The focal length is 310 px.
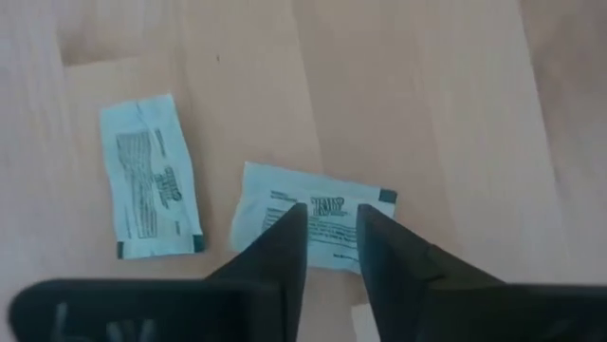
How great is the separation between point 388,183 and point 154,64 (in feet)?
0.333

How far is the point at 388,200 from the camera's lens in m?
0.118

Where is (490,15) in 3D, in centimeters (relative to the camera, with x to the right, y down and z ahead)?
(7.5, -6.2, 12.2)

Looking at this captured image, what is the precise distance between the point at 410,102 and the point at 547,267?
0.273 ft

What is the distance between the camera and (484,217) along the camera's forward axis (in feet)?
0.389

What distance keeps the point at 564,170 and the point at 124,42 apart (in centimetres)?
17.9

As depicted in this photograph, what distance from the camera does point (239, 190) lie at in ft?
0.383

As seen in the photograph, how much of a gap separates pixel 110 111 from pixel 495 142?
0.149 m

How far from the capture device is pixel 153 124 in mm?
115

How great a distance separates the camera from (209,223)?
11.6 centimetres

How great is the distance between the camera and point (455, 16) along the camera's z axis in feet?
0.399

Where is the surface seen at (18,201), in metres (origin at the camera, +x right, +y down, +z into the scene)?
(-0.107, 0.012, 0.114)

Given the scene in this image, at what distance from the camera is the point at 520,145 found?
0.120 meters

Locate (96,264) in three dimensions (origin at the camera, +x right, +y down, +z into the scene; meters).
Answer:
(-0.077, 0.035, 0.114)

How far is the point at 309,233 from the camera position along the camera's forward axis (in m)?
0.117

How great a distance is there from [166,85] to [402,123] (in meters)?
0.092

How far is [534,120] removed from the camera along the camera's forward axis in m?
0.121

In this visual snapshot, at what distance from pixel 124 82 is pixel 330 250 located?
0.102 metres
